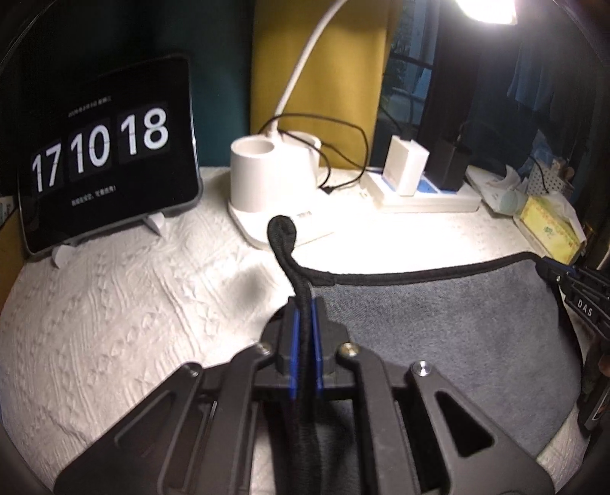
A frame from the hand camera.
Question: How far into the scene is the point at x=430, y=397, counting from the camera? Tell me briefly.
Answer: It's about 4.9 cm away.

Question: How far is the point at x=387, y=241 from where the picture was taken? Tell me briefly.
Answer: 22.1 cm.

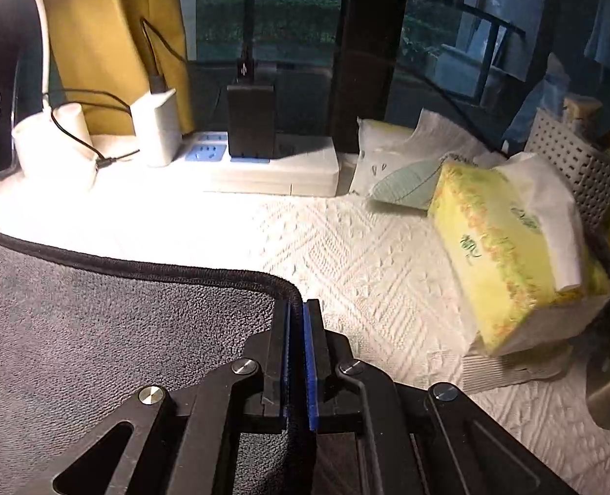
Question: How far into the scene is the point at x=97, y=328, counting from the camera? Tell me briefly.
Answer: It's about 12.8 cm away.

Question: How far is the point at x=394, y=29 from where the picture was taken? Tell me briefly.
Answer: 28.0 cm.

